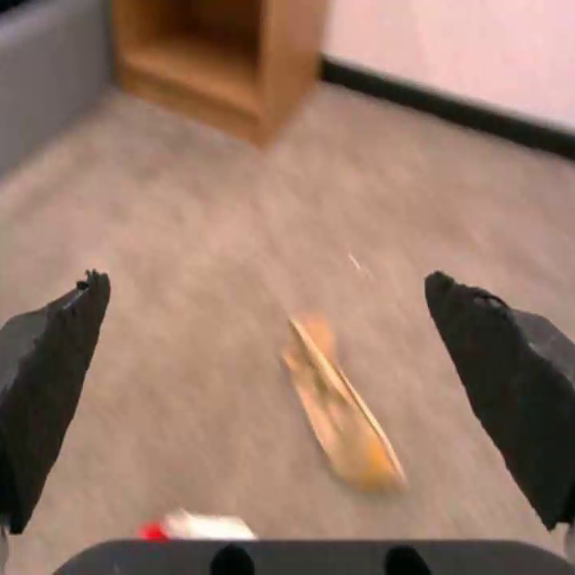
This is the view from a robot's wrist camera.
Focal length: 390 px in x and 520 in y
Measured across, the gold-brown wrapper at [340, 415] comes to 67 mm.
